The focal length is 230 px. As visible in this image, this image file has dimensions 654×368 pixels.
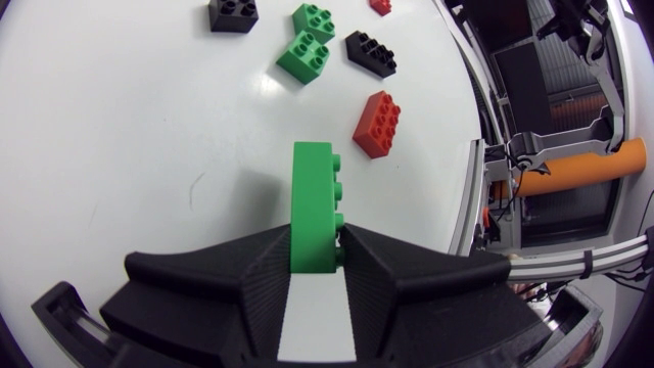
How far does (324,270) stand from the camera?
97 mm

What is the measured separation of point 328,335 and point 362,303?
12.9cm

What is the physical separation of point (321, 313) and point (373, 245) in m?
0.121

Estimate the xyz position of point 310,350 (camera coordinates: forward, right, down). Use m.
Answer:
(0.143, -0.005, 0.147)

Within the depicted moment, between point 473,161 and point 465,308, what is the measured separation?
0.495m

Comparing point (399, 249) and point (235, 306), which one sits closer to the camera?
point (235, 306)

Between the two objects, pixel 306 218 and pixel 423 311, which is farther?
pixel 306 218

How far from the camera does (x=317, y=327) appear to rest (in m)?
0.150

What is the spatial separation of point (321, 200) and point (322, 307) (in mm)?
103

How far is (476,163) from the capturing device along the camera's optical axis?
412mm

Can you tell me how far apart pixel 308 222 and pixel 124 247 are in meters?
0.101

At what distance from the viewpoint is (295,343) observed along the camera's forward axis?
5.45 inches

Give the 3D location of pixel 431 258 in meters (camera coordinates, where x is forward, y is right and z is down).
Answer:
(0.054, 0.031, 0.025)

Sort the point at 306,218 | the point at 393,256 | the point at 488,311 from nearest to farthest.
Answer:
the point at 488,311, the point at 393,256, the point at 306,218

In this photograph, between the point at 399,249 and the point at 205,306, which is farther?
the point at 399,249

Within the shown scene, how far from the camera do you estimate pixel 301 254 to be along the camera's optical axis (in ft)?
0.326

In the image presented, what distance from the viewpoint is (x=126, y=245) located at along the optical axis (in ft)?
0.284

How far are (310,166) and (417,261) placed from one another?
72 mm

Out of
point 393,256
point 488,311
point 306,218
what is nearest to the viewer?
point 488,311

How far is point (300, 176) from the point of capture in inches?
4.37

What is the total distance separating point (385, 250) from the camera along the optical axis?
6.5 cm

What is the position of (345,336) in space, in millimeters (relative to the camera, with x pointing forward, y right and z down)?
(158, 25, 145)

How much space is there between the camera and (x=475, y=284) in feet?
0.132
